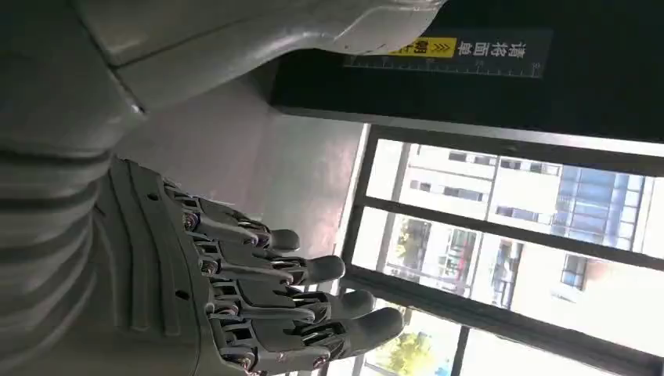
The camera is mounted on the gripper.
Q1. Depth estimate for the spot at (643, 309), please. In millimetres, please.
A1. It's roughly 1939 millimetres from the lens.

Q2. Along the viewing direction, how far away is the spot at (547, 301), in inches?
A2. Roughly 83.0 inches from the viewpoint.

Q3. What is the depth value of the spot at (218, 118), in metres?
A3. Its depth is about 0.351 metres.

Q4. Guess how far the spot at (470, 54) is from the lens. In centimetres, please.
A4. Roughly 33.8 centimetres from the viewpoint.

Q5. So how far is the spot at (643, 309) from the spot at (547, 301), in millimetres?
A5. Roughly 474 millimetres.

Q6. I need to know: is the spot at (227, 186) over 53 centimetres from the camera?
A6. No

